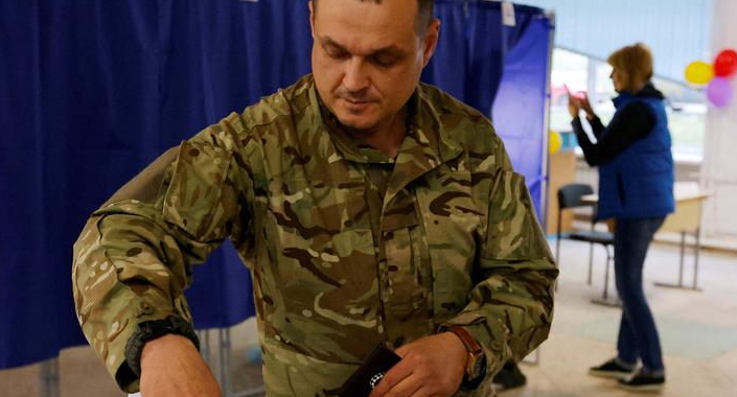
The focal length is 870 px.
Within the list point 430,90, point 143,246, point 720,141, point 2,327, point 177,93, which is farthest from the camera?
point 720,141

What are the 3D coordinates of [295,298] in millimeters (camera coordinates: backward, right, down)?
(-1115, -94, 128)

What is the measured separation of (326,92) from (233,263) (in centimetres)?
230

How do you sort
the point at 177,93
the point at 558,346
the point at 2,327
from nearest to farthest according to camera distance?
the point at 2,327
the point at 177,93
the point at 558,346

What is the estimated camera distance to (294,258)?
1106 millimetres

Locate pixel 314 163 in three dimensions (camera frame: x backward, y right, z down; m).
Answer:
(-1.12, -0.07, -0.05)

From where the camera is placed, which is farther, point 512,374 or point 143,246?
point 512,374

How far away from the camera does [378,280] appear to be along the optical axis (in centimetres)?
111

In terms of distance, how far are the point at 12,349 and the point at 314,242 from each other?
1.83m

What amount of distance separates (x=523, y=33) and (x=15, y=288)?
288 centimetres

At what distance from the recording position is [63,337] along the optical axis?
280cm

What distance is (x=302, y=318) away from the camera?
3.68ft

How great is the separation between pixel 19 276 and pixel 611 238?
419cm

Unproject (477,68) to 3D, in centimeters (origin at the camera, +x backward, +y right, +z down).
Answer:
(-423, 53, -64)

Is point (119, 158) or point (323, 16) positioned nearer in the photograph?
point (323, 16)

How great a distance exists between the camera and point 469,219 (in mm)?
1133

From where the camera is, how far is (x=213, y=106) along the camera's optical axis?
316 centimetres

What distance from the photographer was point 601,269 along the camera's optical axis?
22.8ft

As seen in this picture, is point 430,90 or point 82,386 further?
point 82,386

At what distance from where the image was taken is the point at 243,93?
10.7ft

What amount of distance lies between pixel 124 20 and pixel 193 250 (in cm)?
197

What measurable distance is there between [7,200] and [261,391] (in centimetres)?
177

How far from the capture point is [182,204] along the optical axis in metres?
1.02
